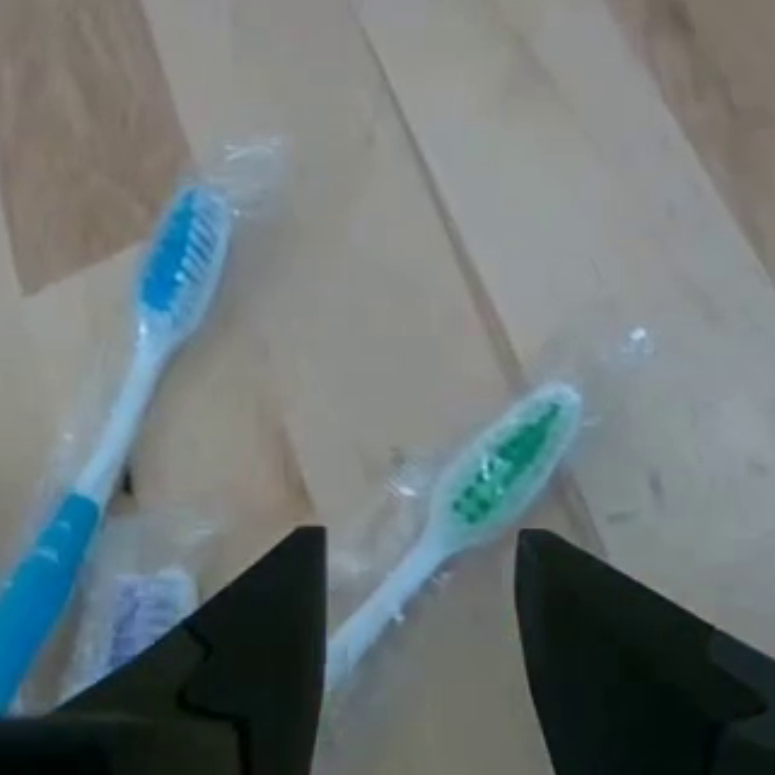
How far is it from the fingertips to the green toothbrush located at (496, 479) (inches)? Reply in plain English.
Right now, the green toothbrush located at (496, 479) is 1.0 in from the gripper tips.
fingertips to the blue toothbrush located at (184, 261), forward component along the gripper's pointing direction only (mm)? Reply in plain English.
Measured along the approach axis, the fingertips are short of the blue toothbrush located at (184, 261) by 55 mm.
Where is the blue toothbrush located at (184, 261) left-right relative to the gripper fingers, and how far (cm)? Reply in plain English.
In the left-right direction, the blue toothbrush located at (184, 261) is displaced from the claw by 4.2 cm left.
